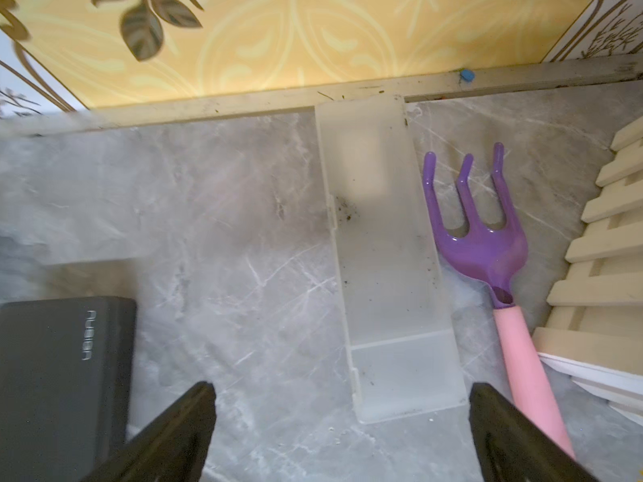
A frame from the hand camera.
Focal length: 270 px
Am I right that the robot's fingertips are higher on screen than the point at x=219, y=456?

Yes.

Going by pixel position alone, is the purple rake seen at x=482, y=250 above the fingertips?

Yes.

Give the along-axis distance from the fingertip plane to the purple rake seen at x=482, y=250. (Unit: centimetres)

12.0 centimetres.

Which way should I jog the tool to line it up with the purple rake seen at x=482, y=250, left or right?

Right.

